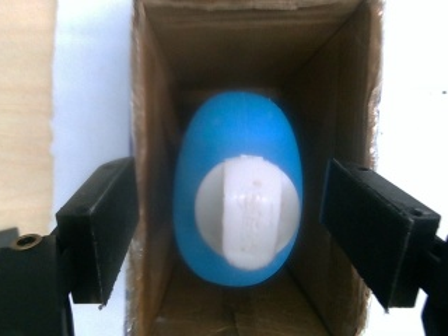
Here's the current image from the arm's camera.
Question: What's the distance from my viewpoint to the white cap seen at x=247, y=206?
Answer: I'd estimate 8.7 centimeters.

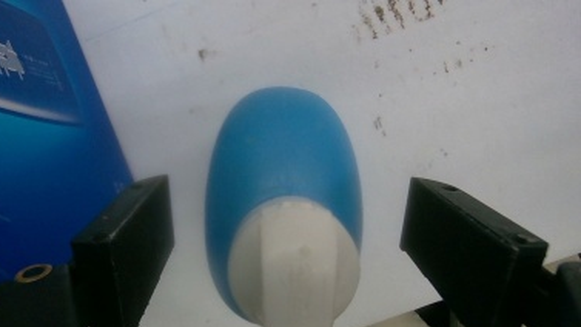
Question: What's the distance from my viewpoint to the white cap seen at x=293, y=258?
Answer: I'd estimate 7.4 centimeters.

